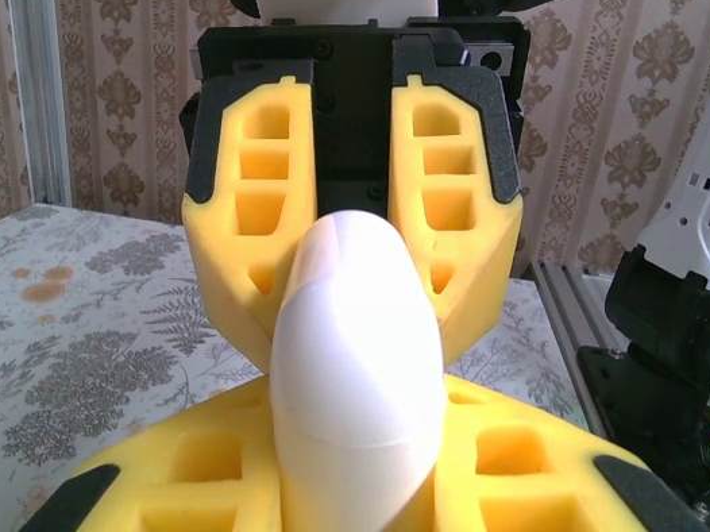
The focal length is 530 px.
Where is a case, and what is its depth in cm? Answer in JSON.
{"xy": [347, 370], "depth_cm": 5.7}
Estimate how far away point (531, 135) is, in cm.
67.8
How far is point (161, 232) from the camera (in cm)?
70.4
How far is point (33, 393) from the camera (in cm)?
40.6
